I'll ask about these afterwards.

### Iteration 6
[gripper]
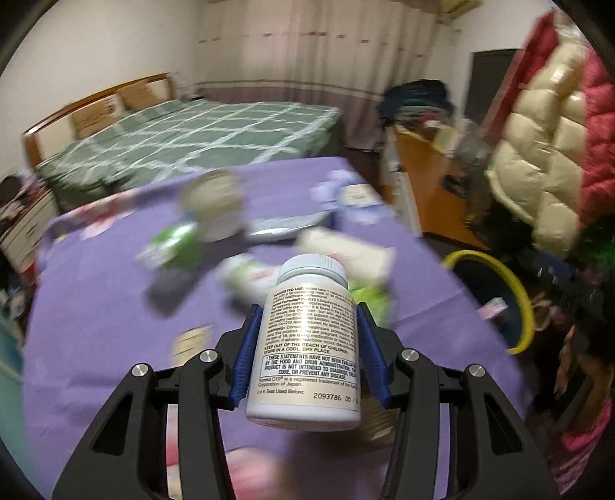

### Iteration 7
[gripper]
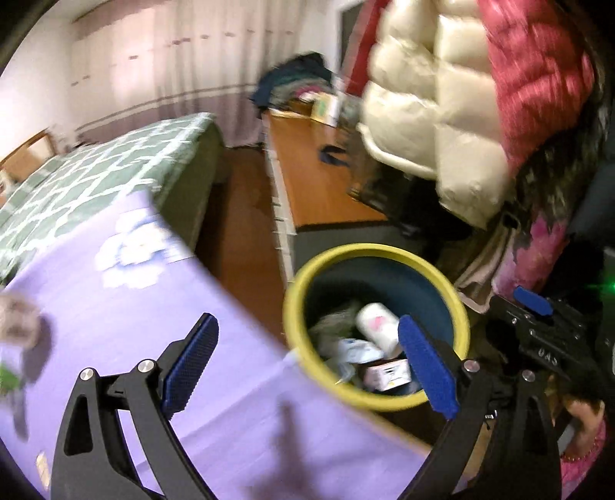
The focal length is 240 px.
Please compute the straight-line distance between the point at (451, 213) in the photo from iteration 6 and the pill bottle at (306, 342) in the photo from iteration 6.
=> ~86.7 centimeters
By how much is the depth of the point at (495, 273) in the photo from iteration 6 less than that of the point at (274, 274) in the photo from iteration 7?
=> 88.5 centimeters
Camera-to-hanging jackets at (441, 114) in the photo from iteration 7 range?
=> ~23.5 centimeters
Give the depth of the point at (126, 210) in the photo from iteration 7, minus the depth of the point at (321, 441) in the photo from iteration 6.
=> 13.3 centimeters
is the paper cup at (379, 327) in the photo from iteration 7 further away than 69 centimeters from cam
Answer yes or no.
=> no
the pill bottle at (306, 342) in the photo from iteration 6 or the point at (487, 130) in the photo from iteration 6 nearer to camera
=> the pill bottle at (306, 342) in the photo from iteration 6
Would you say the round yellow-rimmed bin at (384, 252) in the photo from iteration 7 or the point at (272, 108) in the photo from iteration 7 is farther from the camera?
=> the point at (272, 108) in the photo from iteration 7
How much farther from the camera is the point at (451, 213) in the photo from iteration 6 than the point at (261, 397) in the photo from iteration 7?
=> 59.5 centimeters
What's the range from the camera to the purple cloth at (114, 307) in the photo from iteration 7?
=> ~18.2 centimeters
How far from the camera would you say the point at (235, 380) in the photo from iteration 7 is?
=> ~15.0 centimeters
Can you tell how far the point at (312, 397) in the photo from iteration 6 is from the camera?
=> ~6.8 centimeters
